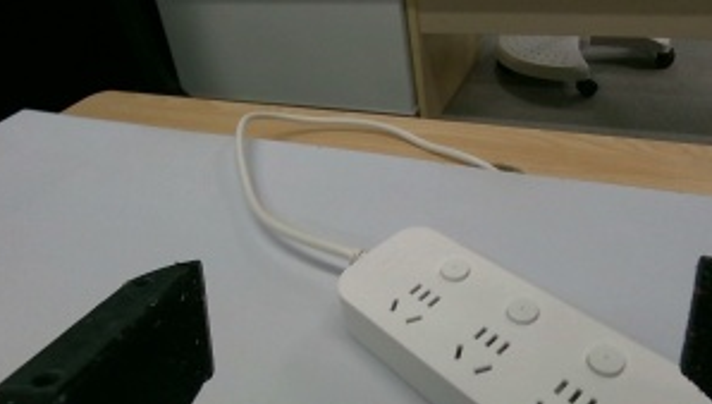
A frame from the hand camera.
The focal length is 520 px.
[INFO] proximity winner the spot at (271, 125) vs the spot at (694, 92): The spot at (271, 125)
[INFO] the spot at (361, 8) distance from lens: 58in
[INFO] the spot at (474, 285) distance from viewpoint: 10in
[INFO] closest to lens, the spot at (328, 142) or the spot at (376, 223): The spot at (376, 223)
[INFO] the spot at (593, 206) to the spot at (271, 125) dist: 12in
[INFO] the spot at (593, 206) distance to camera: 13in
[INFO] dist the spot at (376, 223) to the spot at (361, 8): 49in
